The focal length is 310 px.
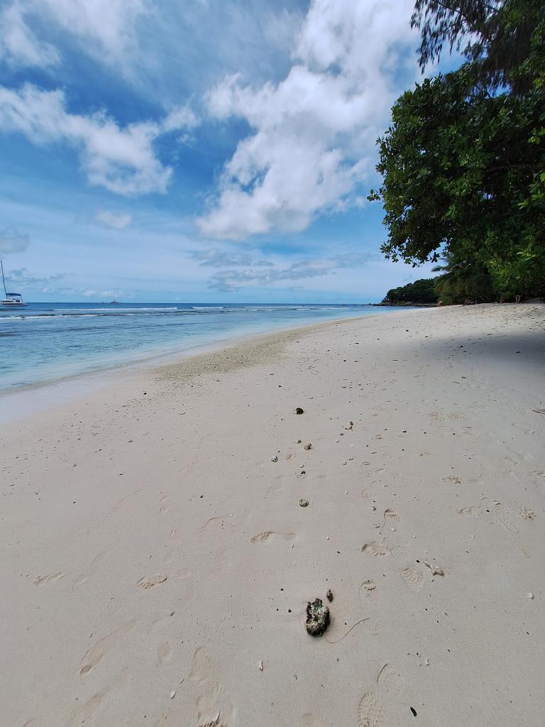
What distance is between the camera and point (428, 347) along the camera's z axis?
10391 mm

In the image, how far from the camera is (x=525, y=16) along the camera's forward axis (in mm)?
7324

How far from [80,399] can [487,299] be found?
1672 inches

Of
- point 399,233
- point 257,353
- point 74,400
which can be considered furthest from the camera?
point 257,353

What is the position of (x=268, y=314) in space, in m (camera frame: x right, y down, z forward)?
(-0.77, -9.76, 61.22)

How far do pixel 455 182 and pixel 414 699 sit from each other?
8.59 metres

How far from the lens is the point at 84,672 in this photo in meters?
1.70

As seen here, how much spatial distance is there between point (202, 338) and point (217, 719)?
21650 millimetres

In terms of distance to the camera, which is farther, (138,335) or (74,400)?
(138,335)

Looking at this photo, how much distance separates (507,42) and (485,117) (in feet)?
12.4

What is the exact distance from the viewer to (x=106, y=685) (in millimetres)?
1639

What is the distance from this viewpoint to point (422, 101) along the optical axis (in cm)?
780

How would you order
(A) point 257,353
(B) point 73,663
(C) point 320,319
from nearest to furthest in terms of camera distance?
1. (B) point 73,663
2. (A) point 257,353
3. (C) point 320,319

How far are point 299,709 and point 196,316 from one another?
53299mm

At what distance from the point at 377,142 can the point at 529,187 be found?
4192 mm

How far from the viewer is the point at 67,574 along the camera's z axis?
2.34 metres

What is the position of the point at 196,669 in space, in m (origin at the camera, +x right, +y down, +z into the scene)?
(-0.41, 1.67, 1.70)

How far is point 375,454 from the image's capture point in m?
3.71

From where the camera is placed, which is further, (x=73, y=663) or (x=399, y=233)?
(x=399, y=233)

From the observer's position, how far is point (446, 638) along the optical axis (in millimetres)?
1760

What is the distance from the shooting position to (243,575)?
226cm

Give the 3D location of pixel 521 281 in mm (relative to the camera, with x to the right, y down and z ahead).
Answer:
(6695, -2200, 8305)

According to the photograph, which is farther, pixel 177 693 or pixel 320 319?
pixel 320 319
